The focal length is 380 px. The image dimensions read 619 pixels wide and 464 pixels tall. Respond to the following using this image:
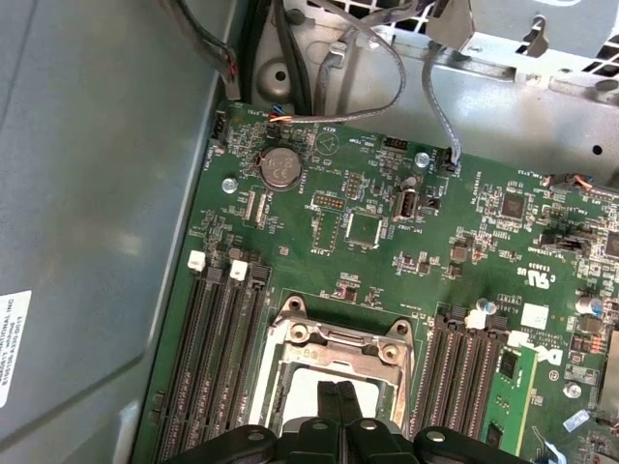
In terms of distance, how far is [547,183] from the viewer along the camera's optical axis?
0.20 m

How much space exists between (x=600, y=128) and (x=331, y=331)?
0.19 m

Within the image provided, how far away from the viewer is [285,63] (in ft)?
0.70

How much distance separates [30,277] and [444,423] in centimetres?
18.7

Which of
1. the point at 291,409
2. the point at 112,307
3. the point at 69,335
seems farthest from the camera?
the point at 291,409

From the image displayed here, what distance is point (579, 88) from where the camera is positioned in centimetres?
21.8

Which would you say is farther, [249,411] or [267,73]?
[267,73]

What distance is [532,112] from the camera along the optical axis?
0.22 meters

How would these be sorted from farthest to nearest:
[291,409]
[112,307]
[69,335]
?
[291,409]
[112,307]
[69,335]

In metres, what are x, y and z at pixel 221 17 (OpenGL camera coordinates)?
(-0.043, 0.105, -0.182)

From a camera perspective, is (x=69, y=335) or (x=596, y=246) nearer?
(x=69, y=335)

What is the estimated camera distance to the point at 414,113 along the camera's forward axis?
0.710 ft

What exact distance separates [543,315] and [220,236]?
17.2cm

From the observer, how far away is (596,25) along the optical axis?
0.392ft

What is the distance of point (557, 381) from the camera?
0.20 meters

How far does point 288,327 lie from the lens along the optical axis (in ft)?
0.62

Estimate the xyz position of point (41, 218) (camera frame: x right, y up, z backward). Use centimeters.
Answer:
(-6.6, 0.4, -9.3)

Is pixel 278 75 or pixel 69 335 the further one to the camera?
pixel 278 75

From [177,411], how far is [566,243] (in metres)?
0.21

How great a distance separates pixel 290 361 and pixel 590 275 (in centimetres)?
16.2

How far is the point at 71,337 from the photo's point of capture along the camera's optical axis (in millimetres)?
118

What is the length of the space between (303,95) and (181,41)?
3.10 inches

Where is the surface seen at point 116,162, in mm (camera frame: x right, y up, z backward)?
(-62, 24, -122)
